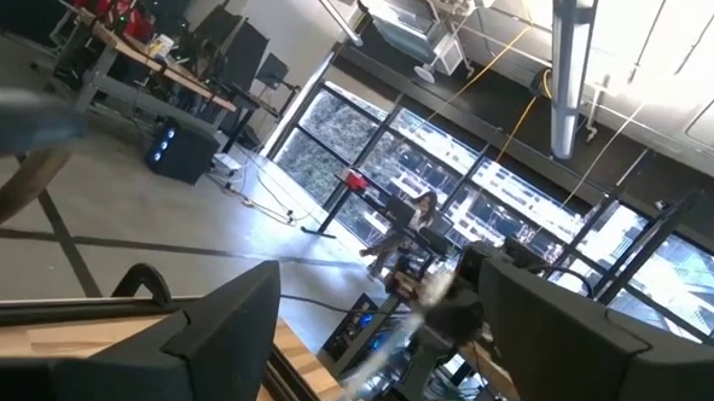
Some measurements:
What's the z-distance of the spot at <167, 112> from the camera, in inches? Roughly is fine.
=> 135
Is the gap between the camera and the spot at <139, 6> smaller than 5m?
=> Yes
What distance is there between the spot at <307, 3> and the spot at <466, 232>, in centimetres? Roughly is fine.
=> 336
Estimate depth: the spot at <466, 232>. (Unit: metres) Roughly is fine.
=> 4.40
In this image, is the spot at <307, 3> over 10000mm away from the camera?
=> No
